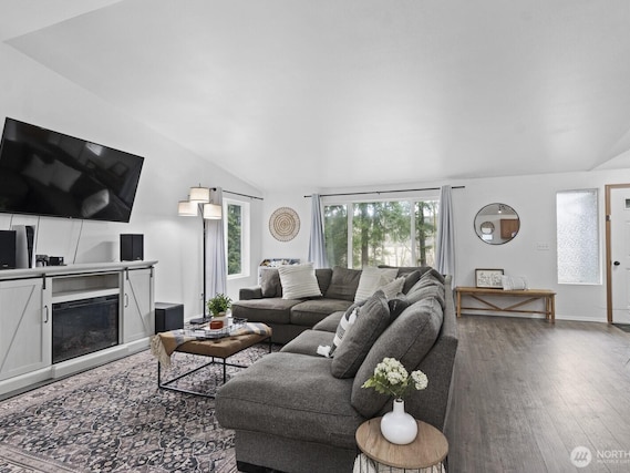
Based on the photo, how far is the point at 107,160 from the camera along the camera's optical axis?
3.93 metres

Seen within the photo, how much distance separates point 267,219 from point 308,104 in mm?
3506

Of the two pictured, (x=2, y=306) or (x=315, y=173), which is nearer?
(x=2, y=306)

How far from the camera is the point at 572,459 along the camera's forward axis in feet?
6.37

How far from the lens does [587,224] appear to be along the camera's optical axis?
212 inches

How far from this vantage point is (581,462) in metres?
1.91

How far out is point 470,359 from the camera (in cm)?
365

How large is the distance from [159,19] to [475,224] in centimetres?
511

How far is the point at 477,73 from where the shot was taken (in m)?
3.17

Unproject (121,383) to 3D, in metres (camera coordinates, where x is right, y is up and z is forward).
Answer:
(-1.62, -1.23, 3.06)

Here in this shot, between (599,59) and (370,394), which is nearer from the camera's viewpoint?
(370,394)

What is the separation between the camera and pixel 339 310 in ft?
12.9

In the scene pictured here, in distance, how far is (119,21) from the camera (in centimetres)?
285

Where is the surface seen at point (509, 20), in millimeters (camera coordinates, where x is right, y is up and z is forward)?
(1383, 1532, 2557)

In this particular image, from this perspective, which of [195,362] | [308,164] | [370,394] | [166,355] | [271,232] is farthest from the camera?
[271,232]

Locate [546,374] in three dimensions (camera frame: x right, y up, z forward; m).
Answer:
(2.05, -1.23, 3.19)

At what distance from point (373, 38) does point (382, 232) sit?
4043 millimetres

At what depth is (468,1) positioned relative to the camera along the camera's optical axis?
2422 mm

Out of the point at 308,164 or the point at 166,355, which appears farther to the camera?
the point at 308,164

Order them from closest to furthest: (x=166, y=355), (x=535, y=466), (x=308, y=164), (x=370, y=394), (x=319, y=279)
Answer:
(x=370, y=394), (x=535, y=466), (x=166, y=355), (x=319, y=279), (x=308, y=164)

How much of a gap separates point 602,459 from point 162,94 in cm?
460

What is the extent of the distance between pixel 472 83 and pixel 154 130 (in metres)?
3.80

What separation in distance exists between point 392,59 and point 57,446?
3.58 metres
